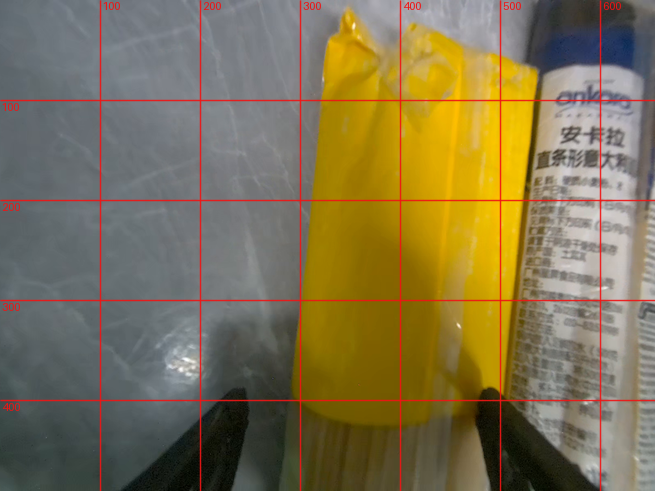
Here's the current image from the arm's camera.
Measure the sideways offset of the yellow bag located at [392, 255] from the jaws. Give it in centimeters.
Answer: right 1.0
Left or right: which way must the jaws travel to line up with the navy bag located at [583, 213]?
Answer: right
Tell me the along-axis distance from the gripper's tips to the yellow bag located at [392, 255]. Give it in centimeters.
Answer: 1.6
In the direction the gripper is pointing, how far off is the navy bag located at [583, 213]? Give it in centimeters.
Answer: 3.8
